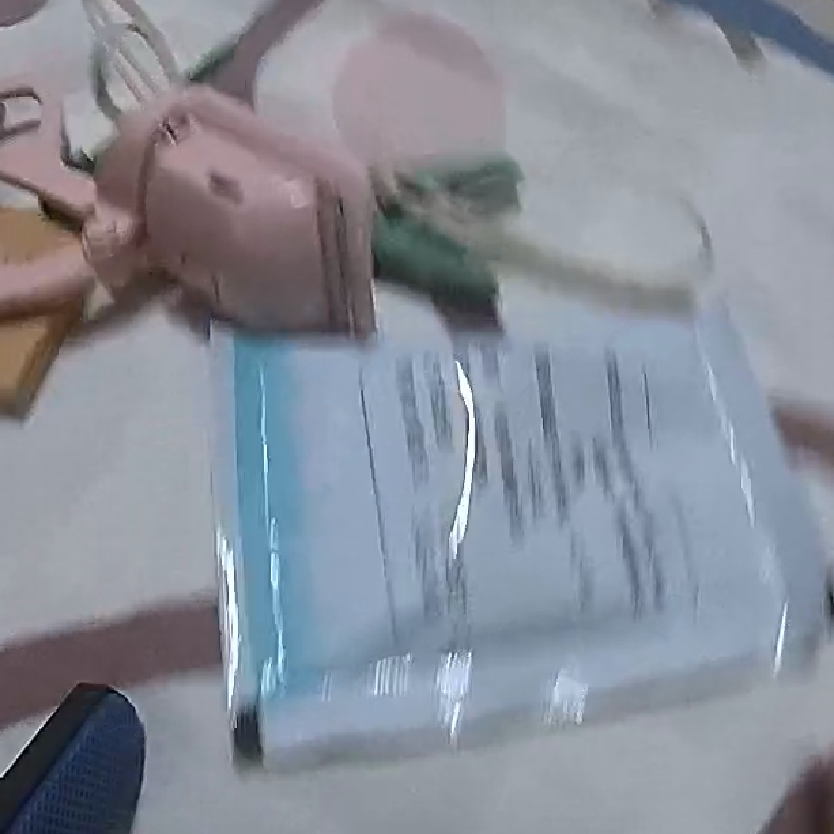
Looking through the camera, the packet @ (461, 536) is about 127 mm away.
Measured across, the packet @ (461, 536) comes to 62 mm.
